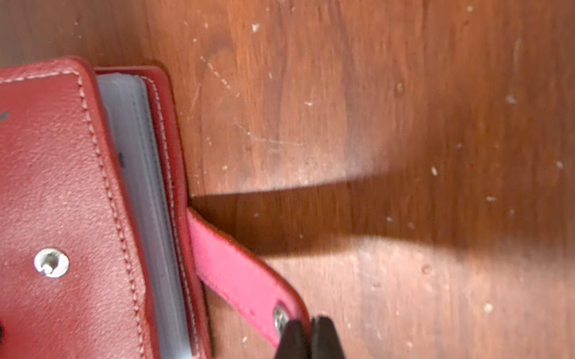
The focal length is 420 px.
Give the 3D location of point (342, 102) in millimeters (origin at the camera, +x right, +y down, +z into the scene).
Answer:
(14, -19, 105)

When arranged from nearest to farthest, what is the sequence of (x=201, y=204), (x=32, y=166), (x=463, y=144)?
(x=463, y=144) < (x=32, y=166) < (x=201, y=204)

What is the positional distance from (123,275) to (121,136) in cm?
3.5

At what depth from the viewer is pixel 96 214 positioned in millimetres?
119

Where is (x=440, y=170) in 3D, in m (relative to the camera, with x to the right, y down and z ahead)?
(0.037, -0.003, 0.102)

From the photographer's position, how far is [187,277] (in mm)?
145

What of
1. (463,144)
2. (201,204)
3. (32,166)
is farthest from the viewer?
(201,204)

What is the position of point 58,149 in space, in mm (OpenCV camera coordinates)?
(-59, -8, 114)

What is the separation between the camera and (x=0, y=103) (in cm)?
11.3

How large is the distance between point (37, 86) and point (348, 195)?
0.275 ft

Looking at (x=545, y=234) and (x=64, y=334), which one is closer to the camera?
(x=545, y=234)

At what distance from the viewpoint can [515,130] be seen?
91mm

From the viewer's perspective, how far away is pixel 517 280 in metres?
0.11

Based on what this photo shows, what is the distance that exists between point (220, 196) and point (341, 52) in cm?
5.9

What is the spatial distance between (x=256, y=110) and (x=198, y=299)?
0.07 metres

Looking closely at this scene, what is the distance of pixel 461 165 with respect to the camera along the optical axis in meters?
0.10

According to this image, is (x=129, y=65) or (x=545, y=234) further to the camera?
(x=129, y=65)

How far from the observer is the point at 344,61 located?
100 millimetres

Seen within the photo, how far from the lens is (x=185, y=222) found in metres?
0.14

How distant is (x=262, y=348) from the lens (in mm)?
154

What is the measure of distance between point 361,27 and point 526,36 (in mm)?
35

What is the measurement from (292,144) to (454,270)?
0.05 metres
